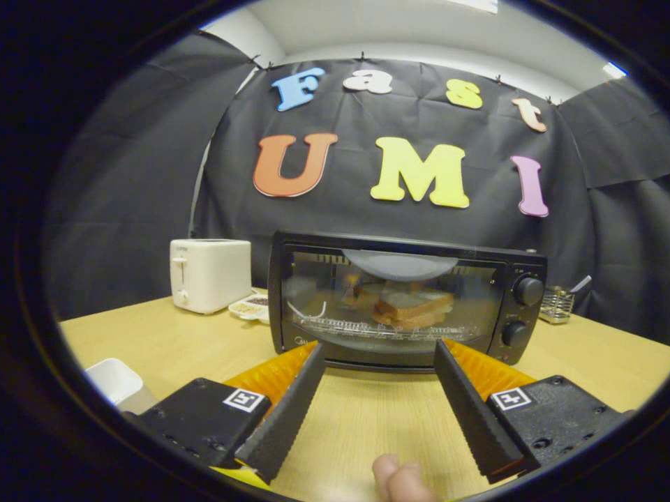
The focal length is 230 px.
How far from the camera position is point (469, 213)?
64.4 cm

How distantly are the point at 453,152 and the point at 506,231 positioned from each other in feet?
1.27

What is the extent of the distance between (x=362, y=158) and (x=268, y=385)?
30.84 inches

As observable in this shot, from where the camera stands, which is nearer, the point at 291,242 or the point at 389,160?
the point at 291,242

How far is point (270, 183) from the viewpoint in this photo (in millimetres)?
759

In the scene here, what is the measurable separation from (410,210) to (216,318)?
2.086 ft

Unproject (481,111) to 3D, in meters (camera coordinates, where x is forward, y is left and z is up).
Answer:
(0.688, -0.609, 0.753)

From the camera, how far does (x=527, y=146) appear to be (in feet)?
2.04

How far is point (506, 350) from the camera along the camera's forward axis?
190 mm

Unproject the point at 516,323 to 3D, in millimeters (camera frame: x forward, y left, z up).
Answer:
(186, -200, -95)

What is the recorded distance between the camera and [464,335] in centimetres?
20.7

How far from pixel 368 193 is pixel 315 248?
0.53 metres

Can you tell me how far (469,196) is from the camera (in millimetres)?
653

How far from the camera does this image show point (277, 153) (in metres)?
0.77

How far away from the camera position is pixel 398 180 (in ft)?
2.29

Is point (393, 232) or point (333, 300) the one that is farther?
point (393, 232)

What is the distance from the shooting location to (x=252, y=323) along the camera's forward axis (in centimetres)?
41.7

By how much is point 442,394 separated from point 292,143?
920 millimetres

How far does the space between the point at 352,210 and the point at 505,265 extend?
0.55 m

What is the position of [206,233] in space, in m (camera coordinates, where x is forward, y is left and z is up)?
(0.800, 0.515, 0.083)

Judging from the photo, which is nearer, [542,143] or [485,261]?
[485,261]
